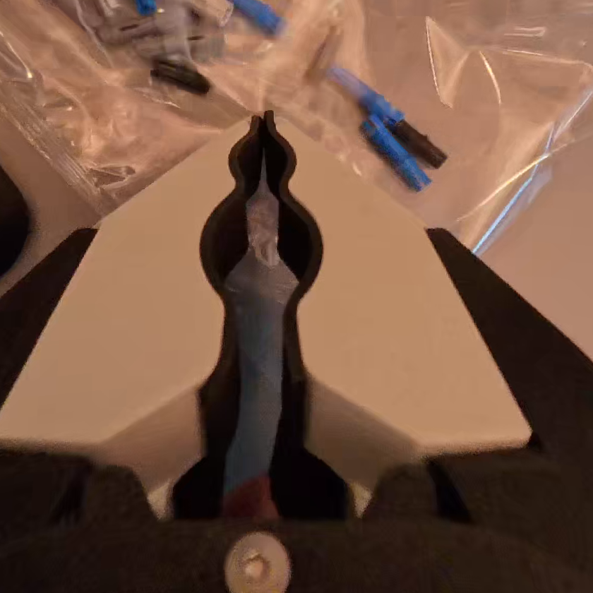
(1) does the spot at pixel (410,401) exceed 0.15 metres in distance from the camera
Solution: nope
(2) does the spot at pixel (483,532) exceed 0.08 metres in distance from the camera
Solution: nope
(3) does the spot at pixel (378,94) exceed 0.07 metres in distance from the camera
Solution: yep
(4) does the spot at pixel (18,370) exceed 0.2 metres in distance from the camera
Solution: nope
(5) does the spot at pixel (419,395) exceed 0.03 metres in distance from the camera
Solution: yep
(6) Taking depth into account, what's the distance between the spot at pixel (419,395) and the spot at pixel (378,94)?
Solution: Straight line: 10.3 centimetres.
